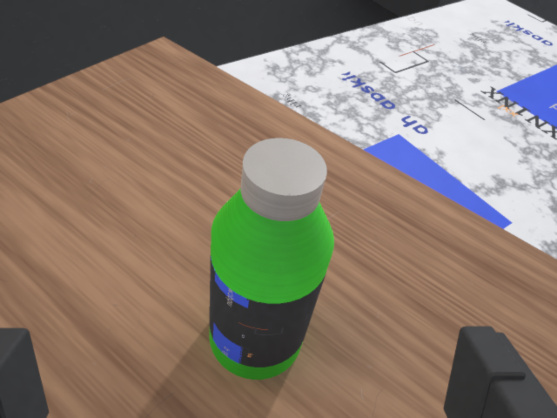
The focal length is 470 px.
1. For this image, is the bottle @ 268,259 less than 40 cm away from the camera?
yes
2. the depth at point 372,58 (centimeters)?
about 48.0 cm
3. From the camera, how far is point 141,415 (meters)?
about 0.222 m
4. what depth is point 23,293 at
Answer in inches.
about 10.1 in
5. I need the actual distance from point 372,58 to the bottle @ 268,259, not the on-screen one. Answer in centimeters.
about 36.8 cm
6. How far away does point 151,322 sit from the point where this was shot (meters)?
about 0.254 m
